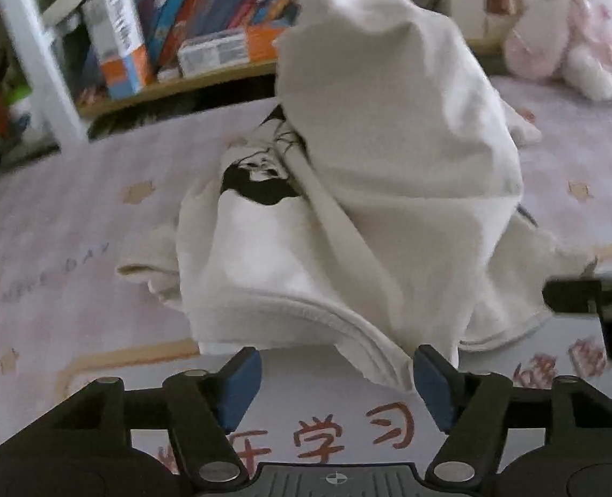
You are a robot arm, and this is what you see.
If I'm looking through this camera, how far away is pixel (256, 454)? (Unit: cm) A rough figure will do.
Approx. 17 centimeters
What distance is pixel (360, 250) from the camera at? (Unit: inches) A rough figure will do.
Approx. 8 inches
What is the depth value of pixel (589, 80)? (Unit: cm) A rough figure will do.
Approx. 36 centimeters
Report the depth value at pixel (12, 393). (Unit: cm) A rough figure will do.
Approx. 22 centimeters
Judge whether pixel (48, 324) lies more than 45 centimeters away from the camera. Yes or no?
No
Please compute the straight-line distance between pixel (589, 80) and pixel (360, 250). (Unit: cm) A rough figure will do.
Approx. 40 centimeters
